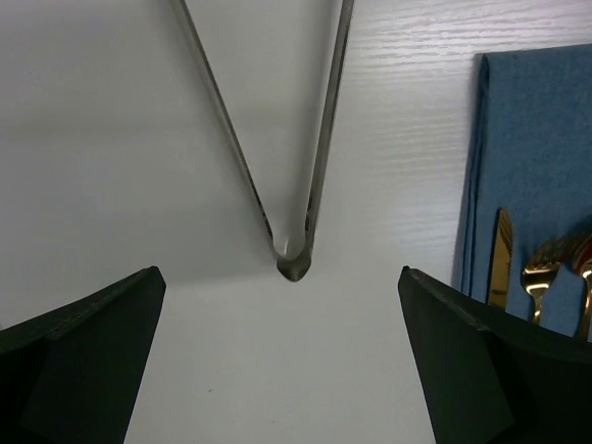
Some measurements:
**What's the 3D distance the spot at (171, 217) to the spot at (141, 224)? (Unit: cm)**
Around 1.9 centimeters.

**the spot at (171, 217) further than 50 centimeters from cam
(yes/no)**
No.

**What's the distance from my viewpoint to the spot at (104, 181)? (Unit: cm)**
22.7 centimeters, roughly.

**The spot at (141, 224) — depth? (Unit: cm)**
That's 23.8 centimeters.

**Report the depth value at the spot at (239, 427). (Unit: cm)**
30.8 centimeters.

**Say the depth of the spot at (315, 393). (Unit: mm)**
The camera is 296 millimeters from the spot at (315, 393).

